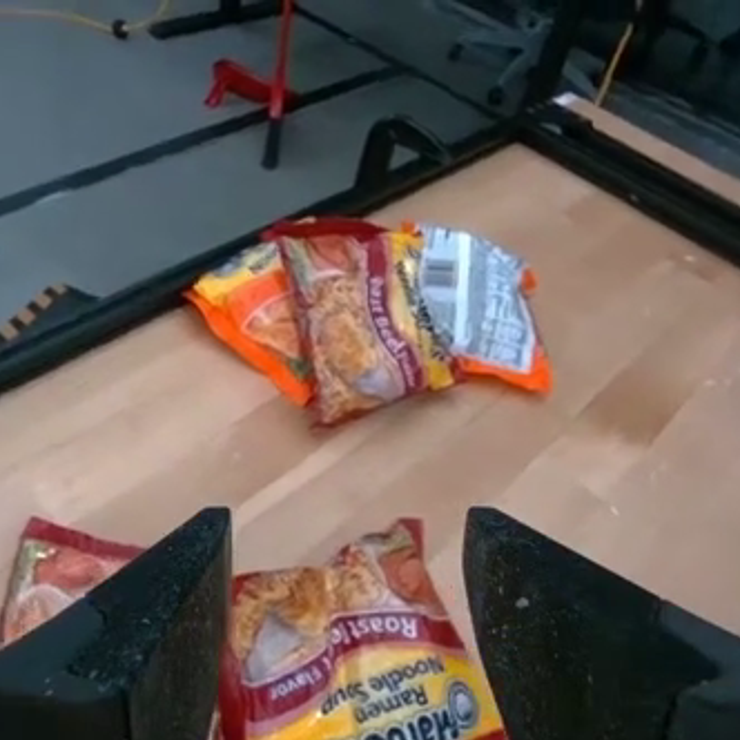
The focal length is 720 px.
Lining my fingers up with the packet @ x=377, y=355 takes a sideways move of 2 in to the right.
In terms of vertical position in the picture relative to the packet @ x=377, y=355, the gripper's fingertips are further down.
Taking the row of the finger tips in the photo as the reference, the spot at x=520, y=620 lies below it.
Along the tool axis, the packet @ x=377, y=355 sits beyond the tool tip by 13 in.
